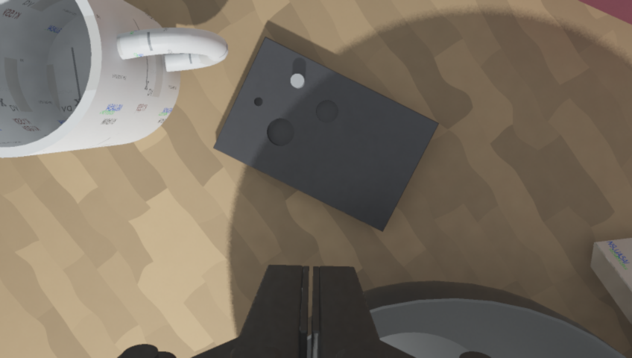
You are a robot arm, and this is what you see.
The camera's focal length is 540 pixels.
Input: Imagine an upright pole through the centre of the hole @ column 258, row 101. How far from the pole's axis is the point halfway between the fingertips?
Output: 6.1 cm
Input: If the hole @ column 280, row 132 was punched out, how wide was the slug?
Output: 1.5 cm
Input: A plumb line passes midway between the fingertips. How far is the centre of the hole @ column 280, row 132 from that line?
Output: 4.1 cm
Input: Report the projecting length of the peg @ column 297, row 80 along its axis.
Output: 0.7 cm
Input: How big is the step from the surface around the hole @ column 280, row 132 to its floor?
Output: 0.6 cm
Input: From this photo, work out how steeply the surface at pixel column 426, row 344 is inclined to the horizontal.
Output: 0°
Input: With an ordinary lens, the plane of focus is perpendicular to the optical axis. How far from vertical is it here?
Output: 83°
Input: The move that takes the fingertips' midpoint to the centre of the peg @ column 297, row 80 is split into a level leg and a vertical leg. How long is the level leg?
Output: 6.1 cm
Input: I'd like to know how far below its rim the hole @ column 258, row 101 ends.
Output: 0.5 cm
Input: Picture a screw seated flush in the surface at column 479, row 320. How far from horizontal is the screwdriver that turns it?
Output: 43°
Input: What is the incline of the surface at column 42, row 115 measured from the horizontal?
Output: 90°
